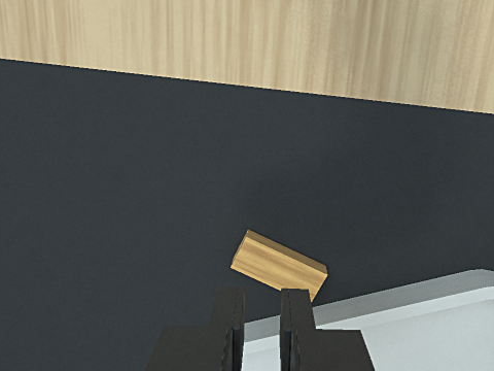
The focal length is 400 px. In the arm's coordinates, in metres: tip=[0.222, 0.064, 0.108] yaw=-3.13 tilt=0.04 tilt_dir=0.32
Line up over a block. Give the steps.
Block: pixel (278, 265)
Where the gripper would land: (271, 206)
Error right in the image ≈ 0.005 m
Error up in the image ≈ -0.030 m
Image right, in the arm's axes = (cos(yaw), sin(yaw)) = (cos(-3.13), sin(-3.13)) = (-1.000, -0.012)
Image up, in the arm's axes = (-sin(yaw), cos(yaw)) = (0.012, -1.000)
Move = error right × image right + error up × image up = 0.005 × (-1.000, -0.012) + (-0.030) × (0.012, -1.000) = (-0.005, 0.030) m
Target = tip + move = (0.222, 0.064) + (-0.005, 0.030) = (0.217, 0.094) m
Distance to move = √((-0.005)² + 0.030²) = 0.030 m
Lined up before the move (within 0.02 m)? 0.030 ≥ 0.02, so no
